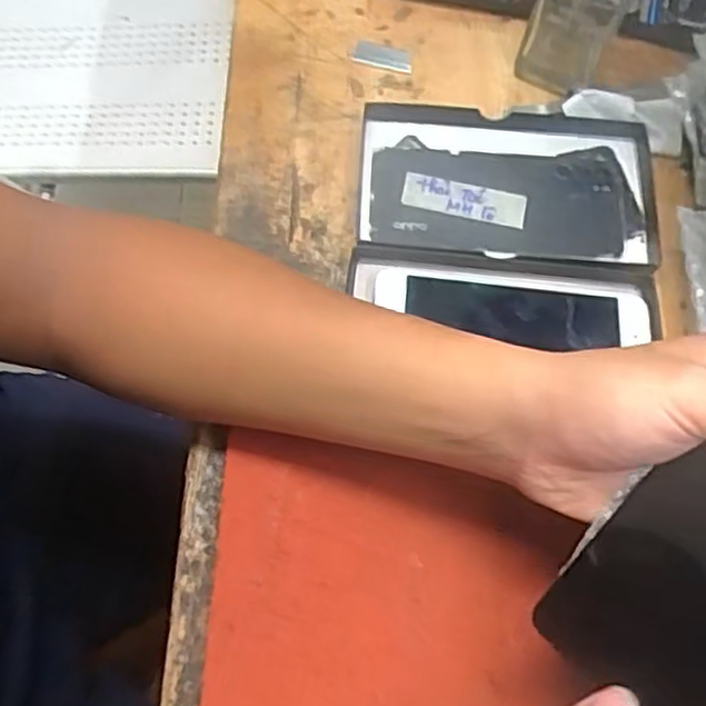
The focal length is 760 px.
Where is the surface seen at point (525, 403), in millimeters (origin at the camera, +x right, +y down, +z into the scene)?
(70, 20, 310)

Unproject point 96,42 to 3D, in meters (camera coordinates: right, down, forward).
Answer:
(-0.291, -0.351, 0.858)

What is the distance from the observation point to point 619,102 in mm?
480

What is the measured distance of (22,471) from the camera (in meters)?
0.539

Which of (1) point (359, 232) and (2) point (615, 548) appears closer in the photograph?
(1) point (359, 232)

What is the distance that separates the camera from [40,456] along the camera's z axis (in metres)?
0.551

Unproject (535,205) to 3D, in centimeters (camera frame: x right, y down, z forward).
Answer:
(11.1, -9.0, 46.5)

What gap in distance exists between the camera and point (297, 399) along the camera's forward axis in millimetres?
350

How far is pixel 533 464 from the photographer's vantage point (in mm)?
314

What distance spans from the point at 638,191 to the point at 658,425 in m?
0.251

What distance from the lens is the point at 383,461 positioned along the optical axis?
395mm

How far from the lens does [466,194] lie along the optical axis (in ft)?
1.522

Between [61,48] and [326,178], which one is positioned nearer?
[326,178]

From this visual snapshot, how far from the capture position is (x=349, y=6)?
1.711ft

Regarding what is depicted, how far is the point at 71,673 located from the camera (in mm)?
569

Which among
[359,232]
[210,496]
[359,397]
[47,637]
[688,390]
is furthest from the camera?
[47,637]

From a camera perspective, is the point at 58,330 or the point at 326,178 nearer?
the point at 58,330

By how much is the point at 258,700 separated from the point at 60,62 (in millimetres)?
742

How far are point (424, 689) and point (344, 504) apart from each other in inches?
3.67

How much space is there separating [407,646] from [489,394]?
134mm

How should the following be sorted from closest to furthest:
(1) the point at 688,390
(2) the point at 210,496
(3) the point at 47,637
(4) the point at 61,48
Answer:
(1) the point at 688,390 → (2) the point at 210,496 → (3) the point at 47,637 → (4) the point at 61,48

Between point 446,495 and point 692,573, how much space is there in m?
0.322

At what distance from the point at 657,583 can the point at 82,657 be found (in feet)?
1.484
